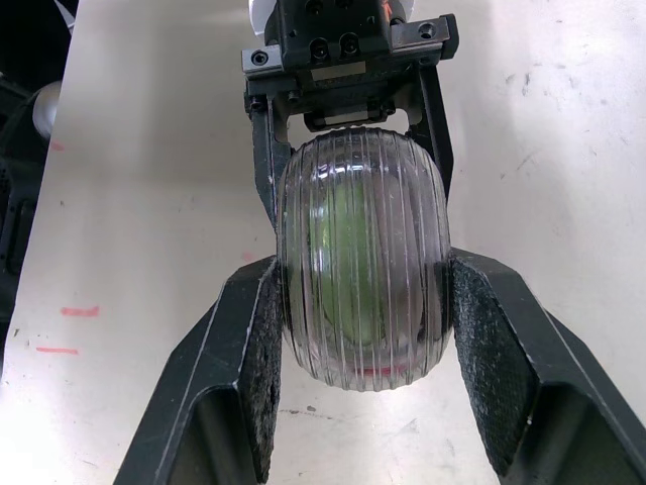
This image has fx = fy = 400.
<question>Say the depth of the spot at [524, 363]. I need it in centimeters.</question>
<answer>About 6.1 cm</answer>
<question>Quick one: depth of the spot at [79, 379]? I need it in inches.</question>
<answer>About 7.7 in</answer>
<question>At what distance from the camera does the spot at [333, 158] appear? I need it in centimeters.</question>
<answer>About 9.9 cm</answer>
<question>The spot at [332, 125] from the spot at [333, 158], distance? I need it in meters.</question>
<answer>About 0.071 m</answer>
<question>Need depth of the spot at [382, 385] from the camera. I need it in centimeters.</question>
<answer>About 9.3 cm</answer>
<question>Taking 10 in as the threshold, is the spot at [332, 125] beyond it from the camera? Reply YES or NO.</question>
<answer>NO</answer>
